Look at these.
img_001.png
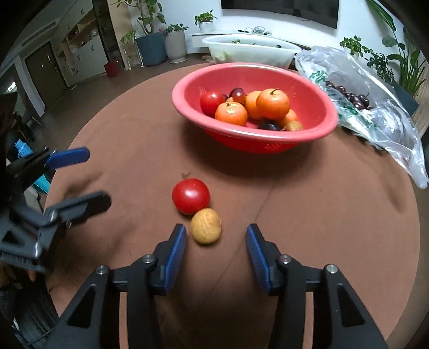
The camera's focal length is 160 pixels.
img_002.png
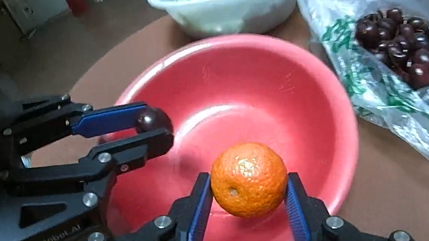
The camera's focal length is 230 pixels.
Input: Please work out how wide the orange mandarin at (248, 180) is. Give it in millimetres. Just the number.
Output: 37
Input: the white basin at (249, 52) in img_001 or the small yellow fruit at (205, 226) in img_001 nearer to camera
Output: small yellow fruit
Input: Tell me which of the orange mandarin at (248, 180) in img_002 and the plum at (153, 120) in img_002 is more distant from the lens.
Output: plum
